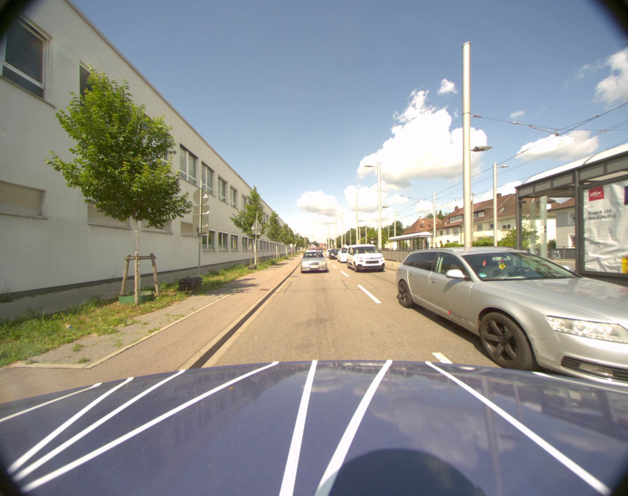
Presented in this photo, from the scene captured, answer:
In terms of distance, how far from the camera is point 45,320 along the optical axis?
15.8ft

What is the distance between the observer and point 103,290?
826 centimetres

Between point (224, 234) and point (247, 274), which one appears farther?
point (224, 234)

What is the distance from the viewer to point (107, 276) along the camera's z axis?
8.95 m

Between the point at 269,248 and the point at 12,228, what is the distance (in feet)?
122

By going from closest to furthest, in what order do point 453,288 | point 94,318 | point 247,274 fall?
point 453,288 < point 94,318 < point 247,274

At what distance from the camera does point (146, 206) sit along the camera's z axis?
5325 millimetres

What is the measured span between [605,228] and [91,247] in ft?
48.1

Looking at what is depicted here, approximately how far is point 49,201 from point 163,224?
453 cm

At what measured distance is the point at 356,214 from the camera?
95.6 feet

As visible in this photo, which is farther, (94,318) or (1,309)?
(1,309)

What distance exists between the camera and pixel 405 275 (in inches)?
216

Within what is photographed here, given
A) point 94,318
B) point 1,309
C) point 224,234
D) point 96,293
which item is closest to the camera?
point 94,318

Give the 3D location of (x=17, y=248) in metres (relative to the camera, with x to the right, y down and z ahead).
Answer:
(-8.41, -0.05, 6.22)

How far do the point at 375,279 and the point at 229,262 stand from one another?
1589 centimetres

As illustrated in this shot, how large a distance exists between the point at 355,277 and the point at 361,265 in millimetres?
1729

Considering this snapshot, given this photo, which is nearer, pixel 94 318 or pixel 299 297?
pixel 94 318

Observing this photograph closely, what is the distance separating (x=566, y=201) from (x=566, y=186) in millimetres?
1702

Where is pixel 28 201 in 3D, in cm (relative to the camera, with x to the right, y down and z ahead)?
(-855, -146, 657)

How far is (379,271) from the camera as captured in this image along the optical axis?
14.1 metres

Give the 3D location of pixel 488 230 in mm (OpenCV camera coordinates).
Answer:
(31207, -3538, 39747)

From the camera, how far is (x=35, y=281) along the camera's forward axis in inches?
260

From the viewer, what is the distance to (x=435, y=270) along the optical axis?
4735 millimetres
